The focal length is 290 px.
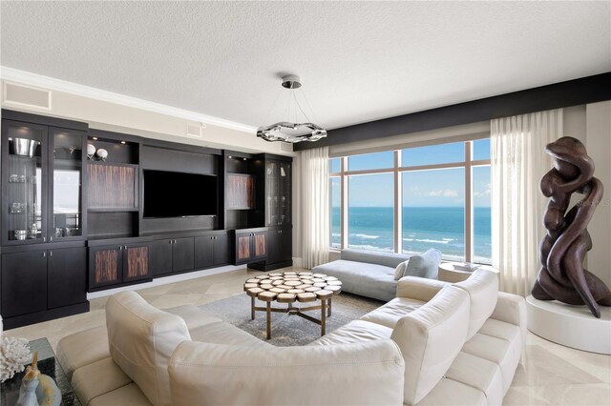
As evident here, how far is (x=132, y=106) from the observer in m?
4.01

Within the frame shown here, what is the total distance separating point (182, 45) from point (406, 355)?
2915mm

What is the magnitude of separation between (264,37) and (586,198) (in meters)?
3.38

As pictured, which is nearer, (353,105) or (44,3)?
(44,3)

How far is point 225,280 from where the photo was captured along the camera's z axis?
5.30 metres

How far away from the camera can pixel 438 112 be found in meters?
4.45

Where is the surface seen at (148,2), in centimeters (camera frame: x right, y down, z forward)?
(-111, -143, 209)

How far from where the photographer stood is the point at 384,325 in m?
2.37

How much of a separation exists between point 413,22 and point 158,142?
4.21 metres

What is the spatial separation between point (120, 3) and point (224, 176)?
12.3 ft

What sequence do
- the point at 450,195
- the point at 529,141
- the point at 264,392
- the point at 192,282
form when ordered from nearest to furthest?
the point at 264,392 < the point at 529,141 < the point at 192,282 < the point at 450,195

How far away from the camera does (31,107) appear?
128 inches

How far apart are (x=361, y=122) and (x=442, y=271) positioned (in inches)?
116

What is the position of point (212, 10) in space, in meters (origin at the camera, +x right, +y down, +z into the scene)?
(-0.69, -1.42, 2.17)

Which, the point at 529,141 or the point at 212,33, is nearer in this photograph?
the point at 212,33

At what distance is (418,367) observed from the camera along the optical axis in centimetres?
120

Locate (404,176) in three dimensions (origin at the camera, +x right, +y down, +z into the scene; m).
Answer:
(1.77, -0.47, 5.26)

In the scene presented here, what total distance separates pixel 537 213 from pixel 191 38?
14.4 feet

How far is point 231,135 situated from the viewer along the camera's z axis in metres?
5.27

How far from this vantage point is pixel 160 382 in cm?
117

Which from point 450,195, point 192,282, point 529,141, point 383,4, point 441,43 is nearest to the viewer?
point 383,4

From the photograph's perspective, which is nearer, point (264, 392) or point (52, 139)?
point (264, 392)

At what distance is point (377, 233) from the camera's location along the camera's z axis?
9.81m
